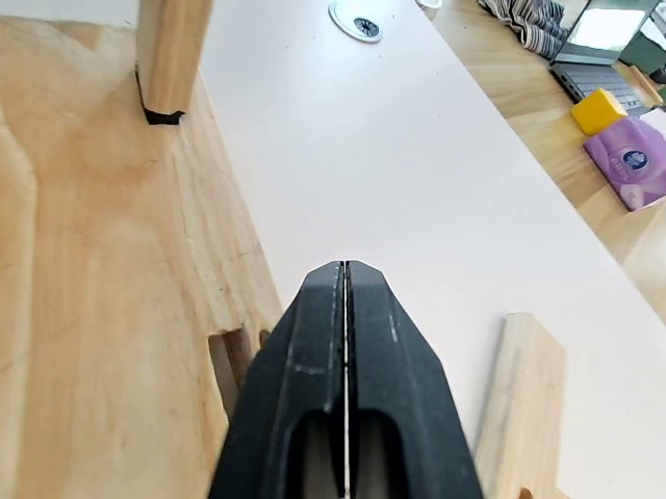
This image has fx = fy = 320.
**Question:** what depth is the purple packet @ <632, 165> at
**Answer:** 42.0 cm

**Question:** depth check: pixel <209, 153> beyond pixel <157, 360>?
**Answer:** yes

**Question:** Which object, pixel <535, 318> or pixel <24, 416>, has more distance to the camera?
**Answer:** pixel <535, 318>

**Question:** What's the camera depth reading for pixel <109, 132>?
**Answer:** 15.4 cm

**Question:** Q: distance between pixel <350, 263> and the purple packet @ <632, 165>?
**Answer:** 52.5 cm

**Question:** Which is nearer to the camera, would you say: pixel <103, 251> or pixel <350, 263>?
**Answer:** pixel <350, 263>

**Question:** Estimate the true distance between pixel <103, 251> and pixel <157, 360>.
**Answer:** 5.1 cm

